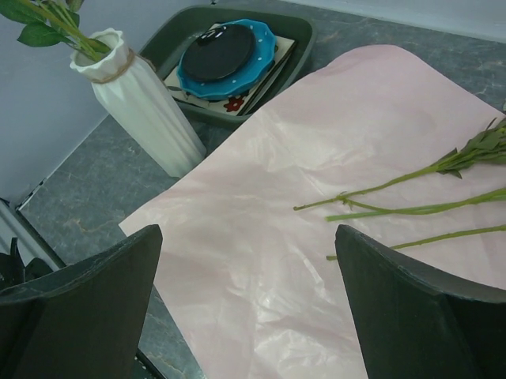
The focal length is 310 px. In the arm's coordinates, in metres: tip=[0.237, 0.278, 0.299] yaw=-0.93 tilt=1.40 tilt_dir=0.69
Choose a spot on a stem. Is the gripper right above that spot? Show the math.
Stem: at (501, 228)
Going straight down, the gripper lands at: (310, 316)
Offset right in the image ≈ 0.240 m
Offset up in the image ≈ 0.086 m
Image right, in the arm's axes = (cos(yaw), sin(yaw)) = (cos(-0.93), sin(-0.93)) = (0.598, -0.802)
Image up, in the arm's axes = (-sin(yaw), cos(yaw)) = (0.802, 0.598)
Move = offset right × image right + offset up × image up = 0.240 × (0.598, -0.802) + 0.086 × (0.802, 0.598) = (0.212, -0.141) m
Target = tip + move = (0.237, 0.278) + (0.212, -0.141) = (0.449, 0.137) m
Distance to move = √(0.212² + (-0.141)²) = 0.255 m
Lined up (within 0.02 m)? 0.255 ≥ 0.02, so no
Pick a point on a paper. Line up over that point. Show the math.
Paper: at (251, 292)
Going straight down, the gripper lands at: (310, 316)
Offset right in the image ≈ -0.075 m
Offset up in the image ≈ 0.033 m
Image right, in the arm's axes = (cos(yaw), sin(yaw)) = (cos(-0.93), sin(-0.93)) = (0.598, -0.802)
Image up, in the arm's axes = (-sin(yaw), cos(yaw)) = (0.802, 0.598)
Move = offset right × image right + offset up × image up = -0.075 × (0.598, -0.802) + 0.033 × (0.802, 0.598) = (-0.018, 0.080) m
Target = tip + move = (0.237, 0.278) + (-0.018, 0.080) = (0.219, 0.358) m
Distance to move = √((-0.018)² + 0.080²) = 0.082 m
Lined up to begin with (within 0.02 m)? 0.082 ≥ 0.02, so no
